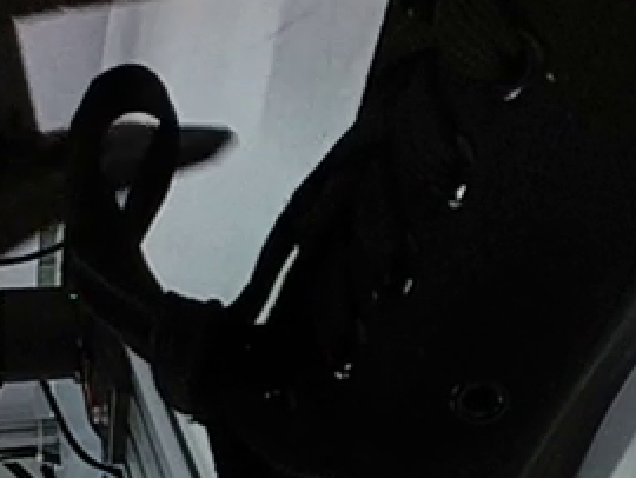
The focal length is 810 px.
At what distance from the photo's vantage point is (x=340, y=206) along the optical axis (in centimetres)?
12.2

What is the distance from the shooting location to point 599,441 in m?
0.14

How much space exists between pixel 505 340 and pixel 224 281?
240 mm

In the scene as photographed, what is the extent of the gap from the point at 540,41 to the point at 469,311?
36 millimetres

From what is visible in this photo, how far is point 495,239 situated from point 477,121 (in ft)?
0.05

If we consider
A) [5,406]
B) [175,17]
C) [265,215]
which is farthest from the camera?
[5,406]

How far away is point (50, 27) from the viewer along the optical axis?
59.8cm

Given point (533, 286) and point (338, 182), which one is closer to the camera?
point (533, 286)

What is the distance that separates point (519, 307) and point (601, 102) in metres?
0.03

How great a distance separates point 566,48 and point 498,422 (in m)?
0.05

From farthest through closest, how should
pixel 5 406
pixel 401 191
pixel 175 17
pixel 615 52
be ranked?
1. pixel 5 406
2. pixel 175 17
3. pixel 401 191
4. pixel 615 52

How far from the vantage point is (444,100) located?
0.10 m

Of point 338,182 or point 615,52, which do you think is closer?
point 615,52

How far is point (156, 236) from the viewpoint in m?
0.44

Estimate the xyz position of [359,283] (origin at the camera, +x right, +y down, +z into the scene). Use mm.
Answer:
(6, 6, 118)

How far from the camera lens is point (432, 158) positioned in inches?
4.16

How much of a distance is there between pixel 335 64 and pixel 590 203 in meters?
0.16

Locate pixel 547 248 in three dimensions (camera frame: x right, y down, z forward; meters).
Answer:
(0.028, 0.001, 0.097)

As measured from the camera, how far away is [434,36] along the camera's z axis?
0.11 metres

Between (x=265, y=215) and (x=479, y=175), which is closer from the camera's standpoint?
(x=479, y=175)

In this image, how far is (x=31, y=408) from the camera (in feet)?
2.53

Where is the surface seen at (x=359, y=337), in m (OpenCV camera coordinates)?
(0.006, 0.014, 0.117)

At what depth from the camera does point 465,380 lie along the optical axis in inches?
4.23
